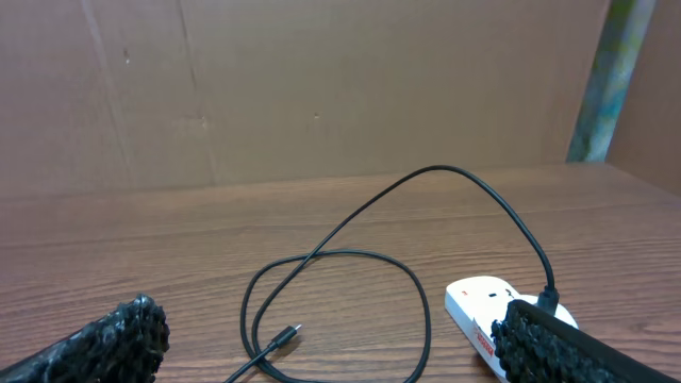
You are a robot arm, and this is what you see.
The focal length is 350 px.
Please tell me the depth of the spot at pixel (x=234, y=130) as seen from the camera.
59.8 centimetres

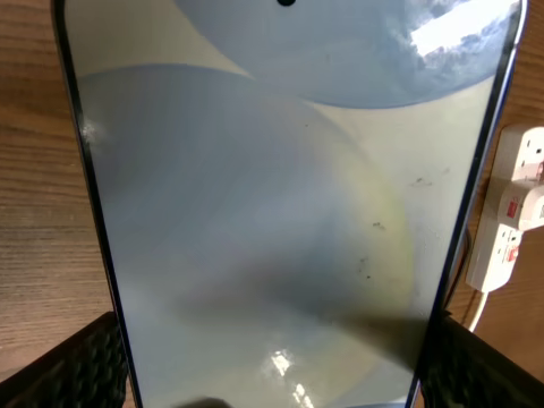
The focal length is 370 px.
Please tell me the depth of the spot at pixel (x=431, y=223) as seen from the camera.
8.0 centimetres

